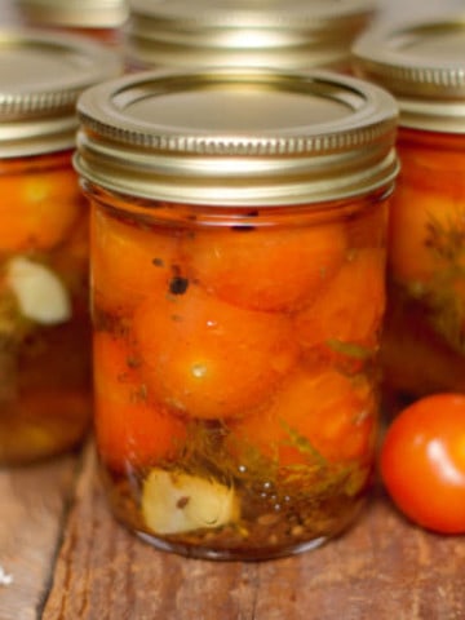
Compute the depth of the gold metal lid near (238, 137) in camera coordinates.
38.6 cm.
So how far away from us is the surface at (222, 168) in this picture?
38.7 cm.
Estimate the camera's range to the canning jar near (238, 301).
39.8 cm.
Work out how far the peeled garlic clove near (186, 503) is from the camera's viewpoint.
41.8 cm.
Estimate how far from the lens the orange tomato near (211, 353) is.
40.4 cm.
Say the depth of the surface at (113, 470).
43.8 cm.
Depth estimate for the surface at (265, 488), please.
41.8 cm.
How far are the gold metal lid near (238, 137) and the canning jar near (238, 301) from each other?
3.8 cm.
